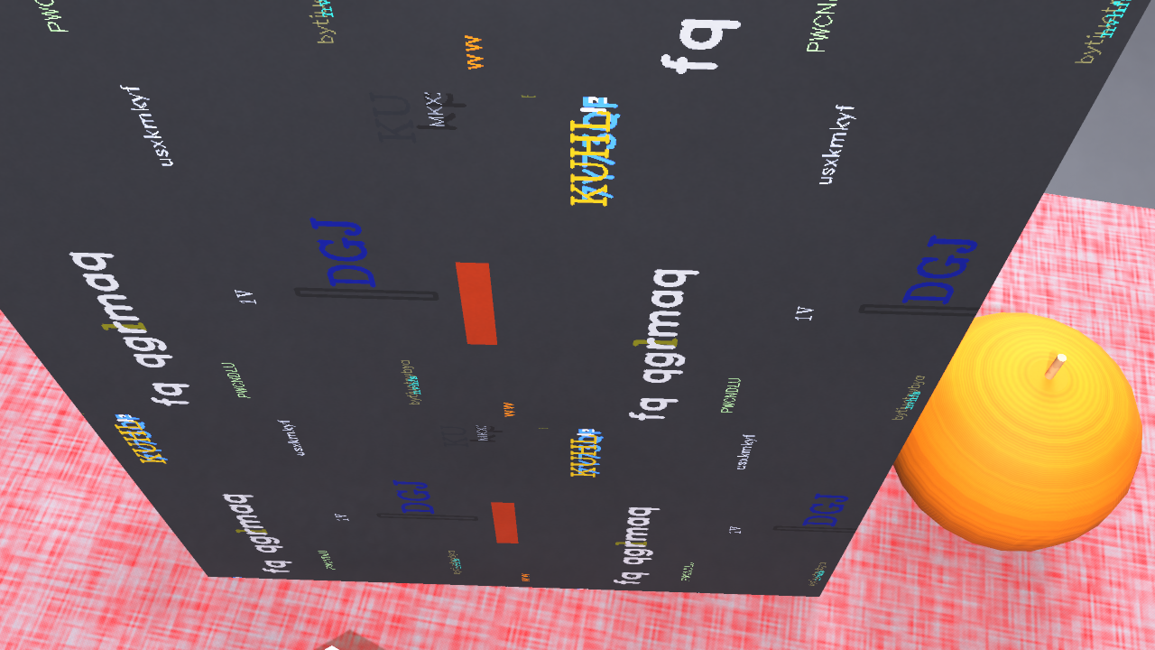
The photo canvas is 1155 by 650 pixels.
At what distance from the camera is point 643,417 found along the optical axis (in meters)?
0.259

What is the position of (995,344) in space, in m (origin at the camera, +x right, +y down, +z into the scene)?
(0.124, 0.006, 0.332)

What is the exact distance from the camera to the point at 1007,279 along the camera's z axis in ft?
1.394

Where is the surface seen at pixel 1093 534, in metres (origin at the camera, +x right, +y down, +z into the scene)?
(0.170, 0.069, 0.370)

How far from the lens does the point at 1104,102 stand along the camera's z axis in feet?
4.626

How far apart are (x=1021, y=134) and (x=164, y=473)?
8.82 inches

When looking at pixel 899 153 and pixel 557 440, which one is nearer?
pixel 899 153

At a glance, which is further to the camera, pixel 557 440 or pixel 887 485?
pixel 887 485

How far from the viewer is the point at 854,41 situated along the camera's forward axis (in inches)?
6.32

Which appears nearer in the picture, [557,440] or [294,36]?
[294,36]

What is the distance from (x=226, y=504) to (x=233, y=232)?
129 mm

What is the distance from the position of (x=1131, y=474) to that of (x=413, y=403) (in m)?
0.214

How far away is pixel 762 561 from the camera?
33.2 centimetres

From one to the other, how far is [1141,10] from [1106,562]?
0.853ft

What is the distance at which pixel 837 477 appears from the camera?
0.926 feet

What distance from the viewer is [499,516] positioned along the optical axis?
0.311 meters

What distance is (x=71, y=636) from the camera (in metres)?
0.350

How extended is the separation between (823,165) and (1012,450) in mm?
169

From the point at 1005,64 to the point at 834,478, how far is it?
0.467 feet

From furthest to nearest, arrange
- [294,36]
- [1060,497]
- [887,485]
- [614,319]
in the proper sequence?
[887,485] > [1060,497] > [614,319] > [294,36]

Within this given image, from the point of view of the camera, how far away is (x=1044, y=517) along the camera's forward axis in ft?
1.057

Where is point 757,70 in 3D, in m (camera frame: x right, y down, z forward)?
(0.027, -0.038, 0.166)

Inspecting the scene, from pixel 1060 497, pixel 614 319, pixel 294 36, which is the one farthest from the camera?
pixel 1060 497
